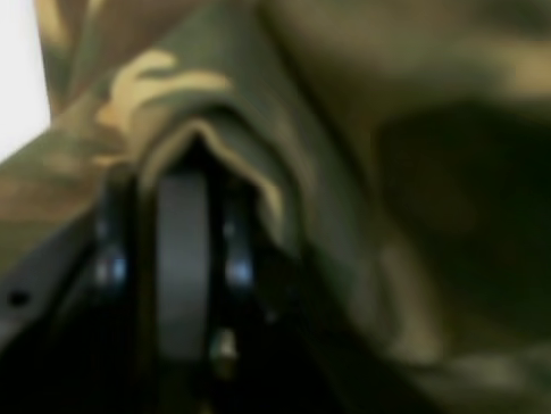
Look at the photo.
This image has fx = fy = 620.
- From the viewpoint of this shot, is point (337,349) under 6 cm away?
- No
